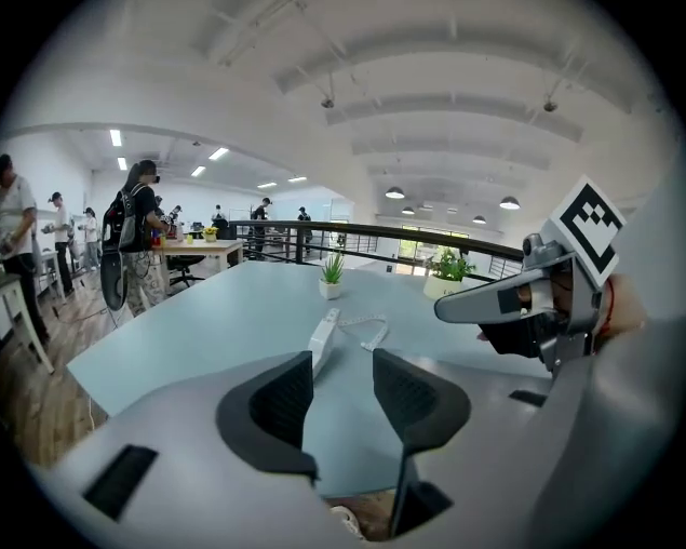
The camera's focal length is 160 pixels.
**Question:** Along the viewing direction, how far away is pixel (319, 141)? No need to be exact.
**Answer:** About 3.2 metres

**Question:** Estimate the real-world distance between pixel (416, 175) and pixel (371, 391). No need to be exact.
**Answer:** About 6.1 metres

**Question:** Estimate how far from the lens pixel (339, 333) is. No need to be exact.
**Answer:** About 0.3 metres

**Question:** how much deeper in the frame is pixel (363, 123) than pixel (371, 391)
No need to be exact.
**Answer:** About 2.9 metres

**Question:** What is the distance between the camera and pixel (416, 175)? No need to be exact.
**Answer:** About 4.7 metres

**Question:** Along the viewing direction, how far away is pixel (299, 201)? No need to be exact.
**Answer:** About 5.0 metres

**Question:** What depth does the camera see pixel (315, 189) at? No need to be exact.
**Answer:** About 5.0 metres

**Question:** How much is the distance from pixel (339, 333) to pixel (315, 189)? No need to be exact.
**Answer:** About 5.6 metres

